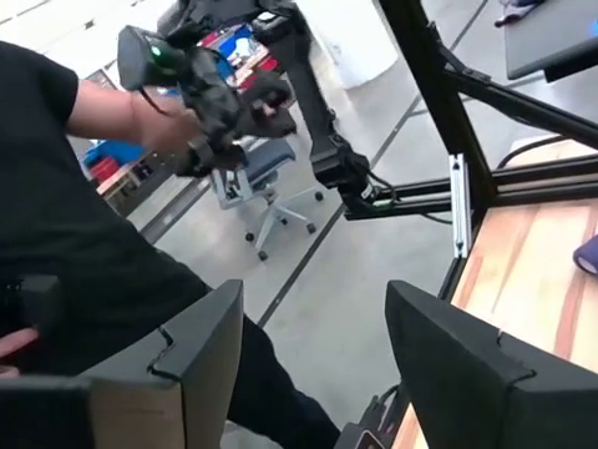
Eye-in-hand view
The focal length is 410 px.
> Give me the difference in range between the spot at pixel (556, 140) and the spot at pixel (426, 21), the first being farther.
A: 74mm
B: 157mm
B: 157mm
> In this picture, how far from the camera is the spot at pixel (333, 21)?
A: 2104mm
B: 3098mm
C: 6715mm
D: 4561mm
D: 4561mm
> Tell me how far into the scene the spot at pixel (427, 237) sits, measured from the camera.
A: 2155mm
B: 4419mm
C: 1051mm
A: 2155mm
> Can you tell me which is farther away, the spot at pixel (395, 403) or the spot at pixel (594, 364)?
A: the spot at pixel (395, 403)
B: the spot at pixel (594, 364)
A: the spot at pixel (395, 403)
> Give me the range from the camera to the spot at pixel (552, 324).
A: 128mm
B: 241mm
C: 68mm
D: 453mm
D: 453mm
